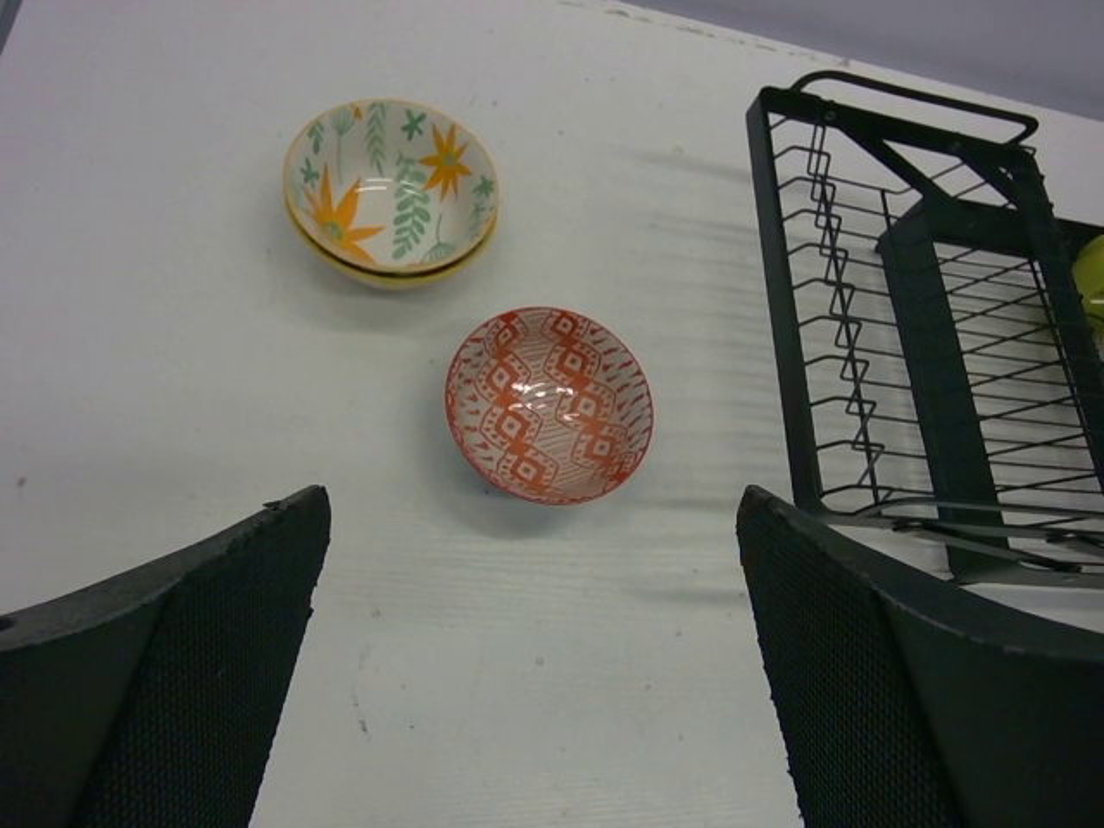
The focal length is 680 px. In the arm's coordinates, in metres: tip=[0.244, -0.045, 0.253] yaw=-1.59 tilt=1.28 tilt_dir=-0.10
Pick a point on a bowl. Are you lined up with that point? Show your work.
Bowl: at (388, 181)
Where the gripper would land if it went straight down: (434, 644)
Offset right in the image ≈ -0.052 m
Offset up in the image ≈ 0.275 m
Image right, in the arm's axes = (cos(yaw), sin(yaw)) = (cos(-1.59), sin(-1.59)) = (-0.019, -1.000)
Image up, in the arm's axes = (-sin(yaw), cos(yaw)) = (1.000, -0.019)
Move = offset right · image right + offset up · image up = -0.052 · (-0.019, -1.000) + 0.275 · (1.000, -0.019) = (0.276, 0.047) m
New position = tip + move = (0.244, -0.045) + (0.276, 0.047) = (0.520, 0.002) m
Distance to move = √(0.276² + 0.047²) = 0.280 m
Lined up (within 0.02 m)? 0.280 ≥ 0.02, so no
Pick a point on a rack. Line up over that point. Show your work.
Rack: at (940, 378)
Where the gripper would land if it went straight down: (434, 644)
Offset right in the image ≈ 0.325 m
Offset up in the image ≈ 0.173 m
Image right, in the arm's axes = (cos(yaw), sin(yaw)) = (cos(-1.59), sin(-1.59)) = (-0.019, -1.000)
Image up, in the arm's axes = (-sin(yaw), cos(yaw)) = (1.000, -0.019)
Move = offset right · image right + offset up · image up = 0.325 · (-0.019, -1.000) + 0.173 · (1.000, -0.019) = (0.167, -0.328) m
New position = tip + move = (0.244, -0.045) + (0.167, -0.328) = (0.411, -0.373) m
Distance to move = √(0.167² + (-0.328)²) = 0.368 m
Lined up before moving (within 0.02 m)? 0.368 ≥ 0.02, so no
